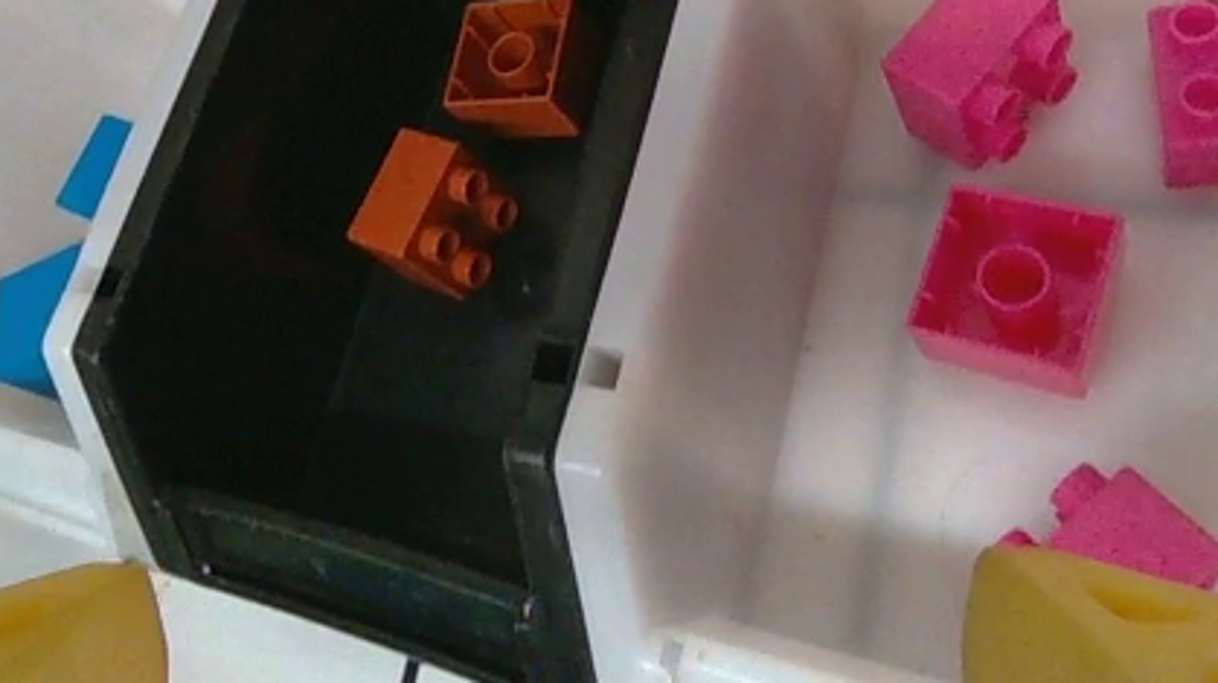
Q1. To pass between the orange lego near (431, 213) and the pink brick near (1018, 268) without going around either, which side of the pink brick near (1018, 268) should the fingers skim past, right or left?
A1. Left.

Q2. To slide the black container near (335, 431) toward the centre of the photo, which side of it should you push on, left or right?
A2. Left.

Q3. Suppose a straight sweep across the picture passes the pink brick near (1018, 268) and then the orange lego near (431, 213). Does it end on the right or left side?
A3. Left.

